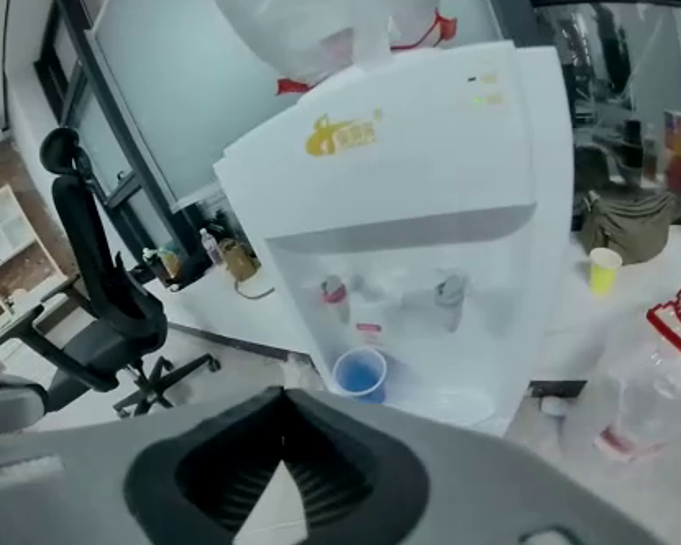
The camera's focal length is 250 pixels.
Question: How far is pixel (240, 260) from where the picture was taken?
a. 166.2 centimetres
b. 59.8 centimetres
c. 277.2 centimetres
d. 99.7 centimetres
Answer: d.

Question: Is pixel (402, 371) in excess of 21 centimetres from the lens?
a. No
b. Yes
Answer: b.

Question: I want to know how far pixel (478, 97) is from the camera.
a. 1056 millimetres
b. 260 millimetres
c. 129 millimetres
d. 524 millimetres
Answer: c.

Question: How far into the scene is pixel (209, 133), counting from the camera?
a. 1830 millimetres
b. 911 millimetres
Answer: b.

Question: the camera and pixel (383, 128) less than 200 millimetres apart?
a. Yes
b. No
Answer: a.

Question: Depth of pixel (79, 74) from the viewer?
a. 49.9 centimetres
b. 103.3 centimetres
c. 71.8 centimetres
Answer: c.

